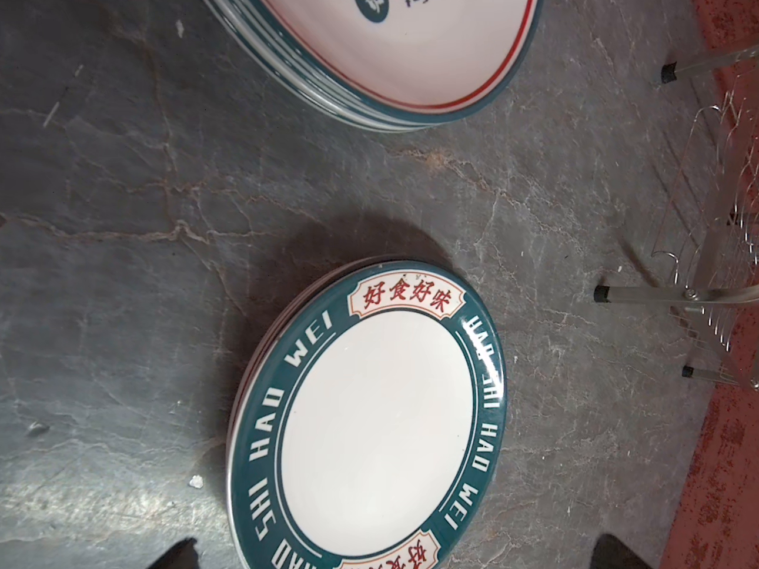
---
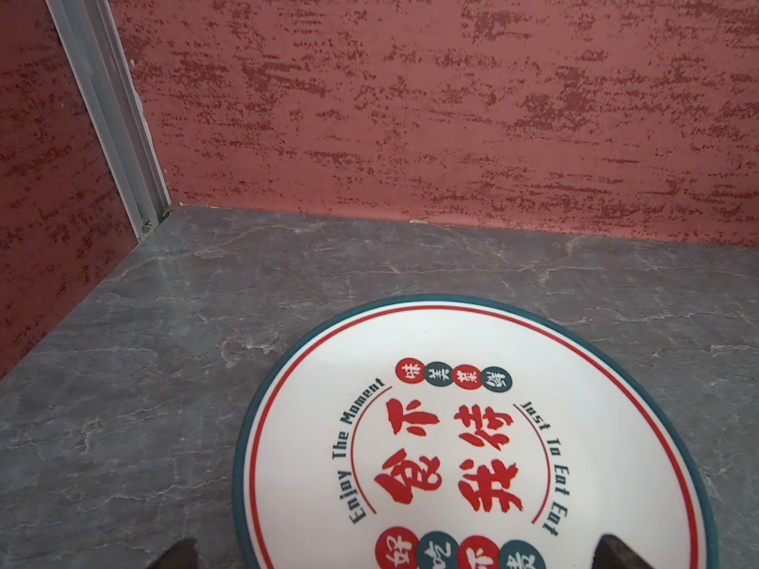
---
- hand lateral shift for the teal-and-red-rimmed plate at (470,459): Right 36mm
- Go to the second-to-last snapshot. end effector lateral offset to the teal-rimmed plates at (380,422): Left 9mm
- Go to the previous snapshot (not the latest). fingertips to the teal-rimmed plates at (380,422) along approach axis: 131mm
